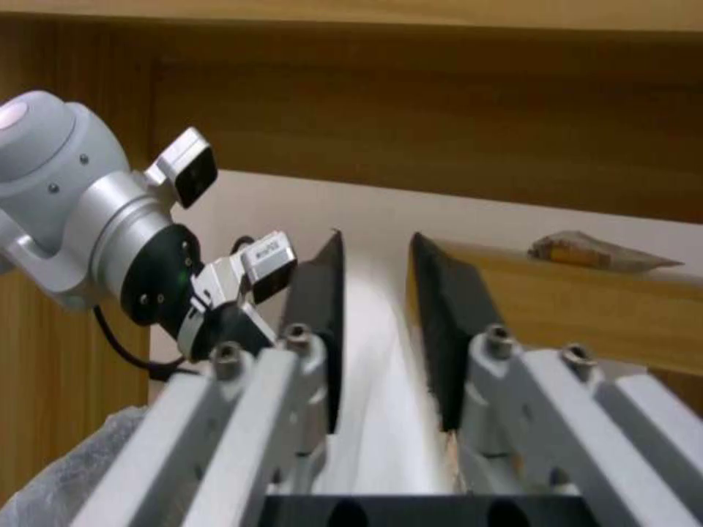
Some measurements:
Seen from the camera, point x=112, y=364 lies at a depth of 801 millimeters.
Of point x=318, y=104 and point x=545, y=37, the camera is farther from point x=318, y=104.
In camera coordinates, point x=209, y=99 has a depth of 791 millimeters.
Of point x=35, y=49 and point x=482, y=91, the more distant from the viewpoint is point x=482, y=91.
